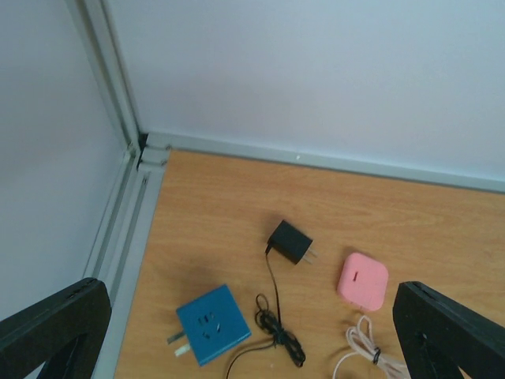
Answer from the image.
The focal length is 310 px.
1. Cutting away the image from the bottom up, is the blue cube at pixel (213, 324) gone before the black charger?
Yes.
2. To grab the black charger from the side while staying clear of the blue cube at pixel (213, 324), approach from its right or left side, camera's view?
Right.
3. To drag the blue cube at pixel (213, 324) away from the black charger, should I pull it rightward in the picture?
No.
